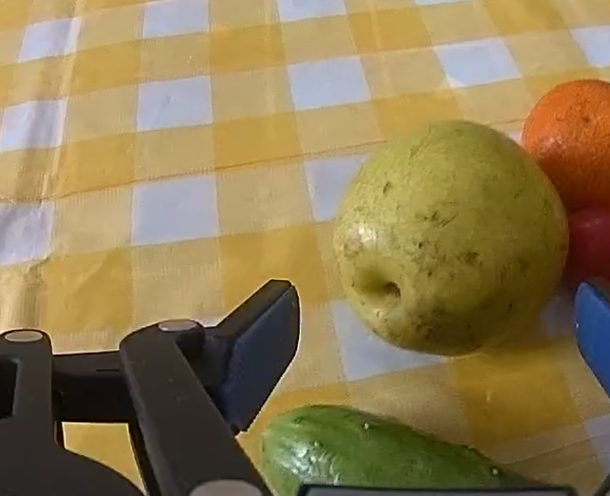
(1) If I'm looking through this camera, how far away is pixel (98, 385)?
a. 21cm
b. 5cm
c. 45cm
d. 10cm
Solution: d
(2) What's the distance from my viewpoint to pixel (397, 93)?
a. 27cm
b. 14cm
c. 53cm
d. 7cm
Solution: a
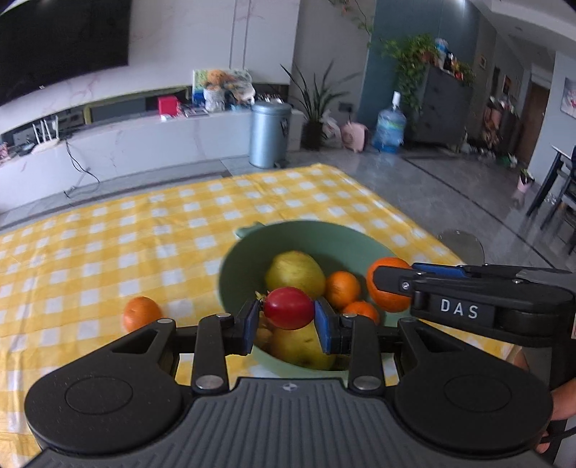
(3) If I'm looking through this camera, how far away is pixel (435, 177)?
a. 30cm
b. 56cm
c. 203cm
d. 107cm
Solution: c
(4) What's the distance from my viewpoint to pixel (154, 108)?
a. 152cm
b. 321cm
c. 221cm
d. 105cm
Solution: a
